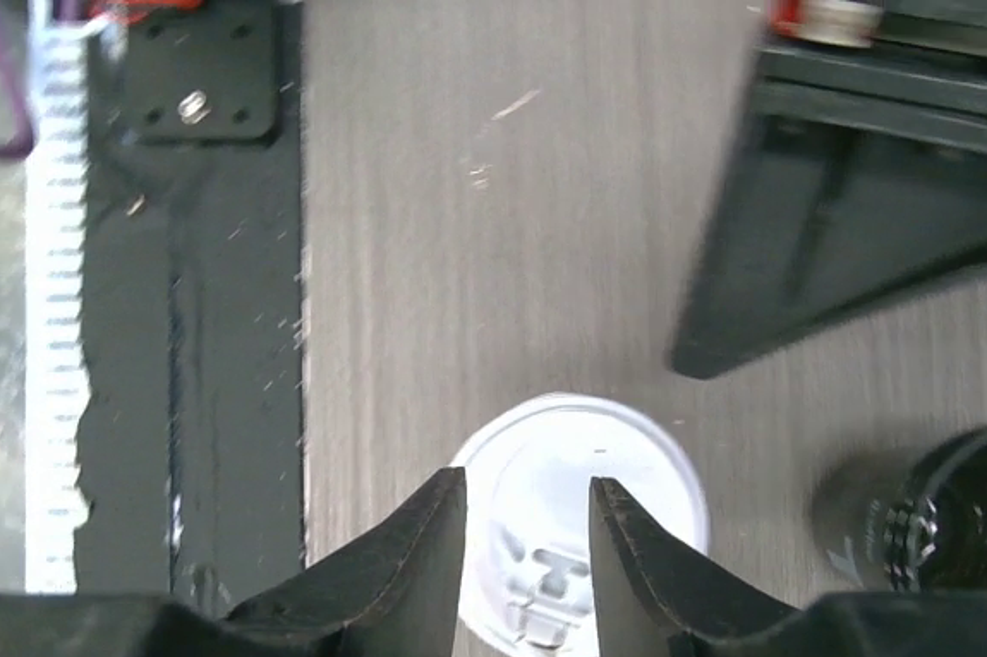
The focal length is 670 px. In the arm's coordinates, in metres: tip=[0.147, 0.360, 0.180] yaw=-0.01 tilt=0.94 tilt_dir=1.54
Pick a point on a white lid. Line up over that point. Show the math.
White lid: pixel (531, 462)
Going straight down, the gripper lands at: (519, 481)
Error right in the image ≈ 0.004 m
Error up in the image ≈ 0.006 m
Image right, in the arm's axes = (cos(yaw), sin(yaw)) = (cos(-0.01), sin(-0.01)) = (1.000, -0.010)
Image up, in the arm's axes = (-sin(yaw), cos(yaw)) = (0.010, 1.000)
Move = error right × image right + error up × image up = 0.004 × (1.000, -0.010) + 0.006 × (0.010, 1.000) = (0.004, 0.006) m
Target = tip + move = (0.147, 0.360) + (0.004, 0.006) = (0.151, 0.366) m
Distance to move = √(0.004² + 0.006²) = 0.007 m
Already lined up (within 0.02 m)? 0.007 < 0.02, so yes
